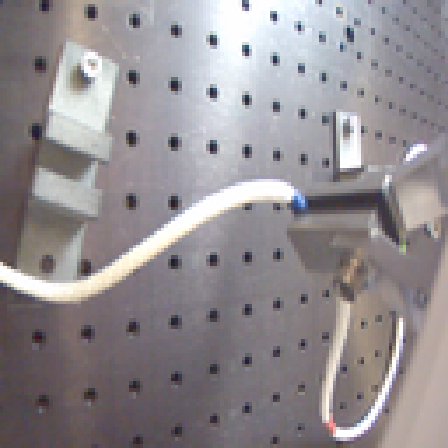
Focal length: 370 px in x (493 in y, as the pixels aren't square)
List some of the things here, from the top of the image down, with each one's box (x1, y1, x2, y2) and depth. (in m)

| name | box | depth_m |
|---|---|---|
| gray metal bracket | [18, 42, 119, 280] | 0.137 |
| gray metal block | [46, 112, 112, 161] | 0.134 |
| small metal plate | [332, 112, 364, 178] | 0.268 |
| gray metal block | [32, 168, 102, 220] | 0.139 |

